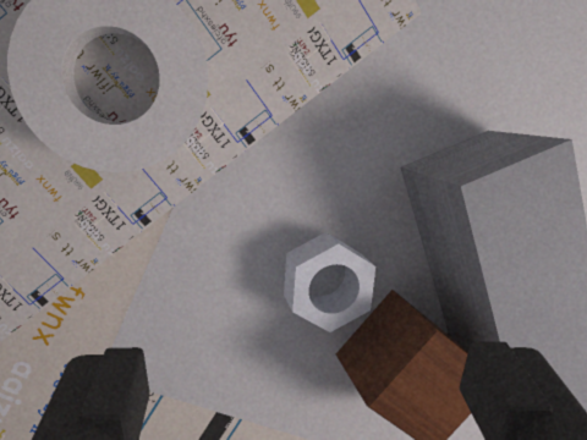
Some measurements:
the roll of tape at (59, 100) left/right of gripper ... Left.
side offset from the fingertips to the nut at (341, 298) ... Right: 1.3in.
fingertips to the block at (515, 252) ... 5.6in.
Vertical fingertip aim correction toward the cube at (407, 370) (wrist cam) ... Down.
